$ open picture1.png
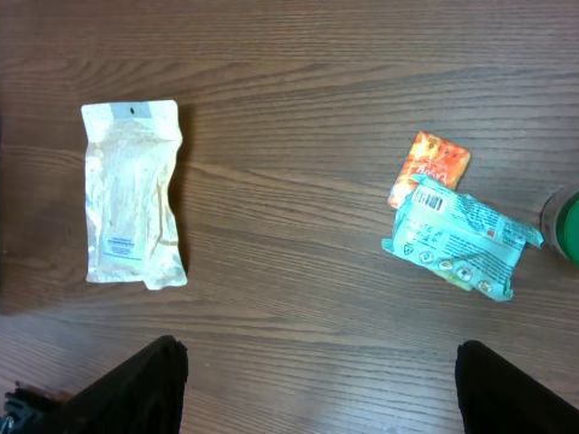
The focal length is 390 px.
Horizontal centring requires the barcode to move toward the left.
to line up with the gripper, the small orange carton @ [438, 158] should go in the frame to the left.
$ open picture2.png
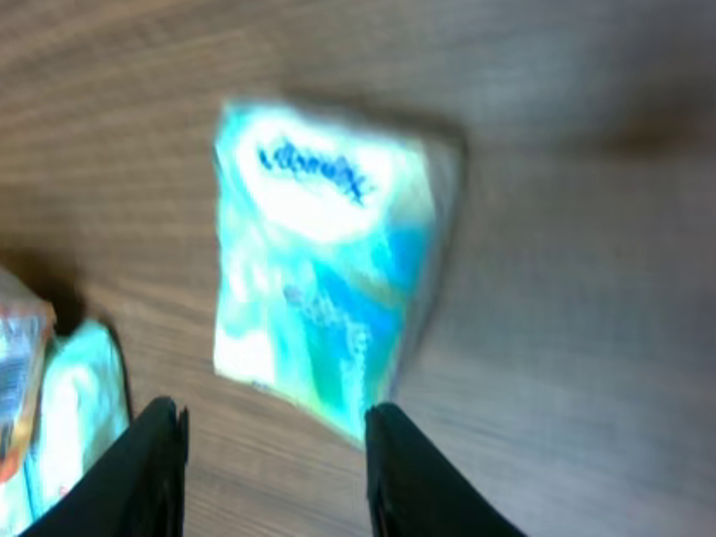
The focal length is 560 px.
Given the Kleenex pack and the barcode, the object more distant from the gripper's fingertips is the barcode.
